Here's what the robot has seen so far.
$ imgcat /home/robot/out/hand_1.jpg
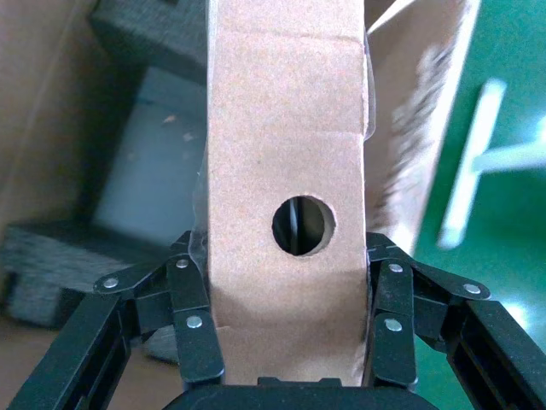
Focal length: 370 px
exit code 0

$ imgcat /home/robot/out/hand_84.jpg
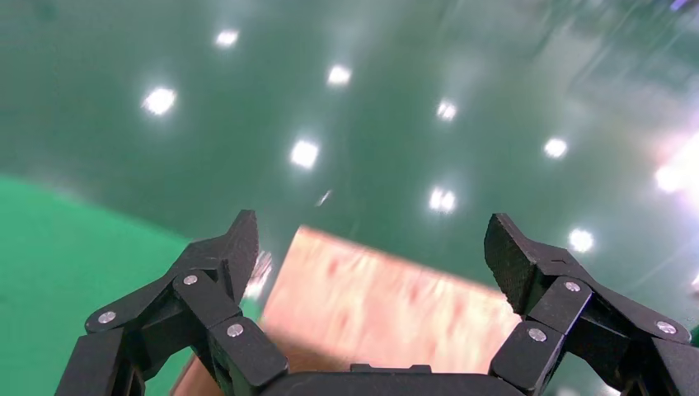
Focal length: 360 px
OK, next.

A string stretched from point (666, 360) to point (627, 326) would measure 1.3 cm.
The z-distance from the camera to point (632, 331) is 8.8 cm.
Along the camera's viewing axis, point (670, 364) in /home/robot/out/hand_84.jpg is 7.7 cm out.
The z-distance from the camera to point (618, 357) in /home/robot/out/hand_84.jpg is 9.2 cm.
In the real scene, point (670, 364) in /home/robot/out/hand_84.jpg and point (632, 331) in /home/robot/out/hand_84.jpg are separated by 1.2 cm, point to point.
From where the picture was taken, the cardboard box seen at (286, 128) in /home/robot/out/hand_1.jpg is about 11.8 cm away.
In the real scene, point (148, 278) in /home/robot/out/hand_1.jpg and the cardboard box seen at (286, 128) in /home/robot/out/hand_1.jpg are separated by 6.4 cm, point to point.
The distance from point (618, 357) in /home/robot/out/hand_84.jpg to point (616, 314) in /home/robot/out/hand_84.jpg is 1.1 cm.
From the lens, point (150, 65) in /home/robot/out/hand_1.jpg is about 41.4 cm away.
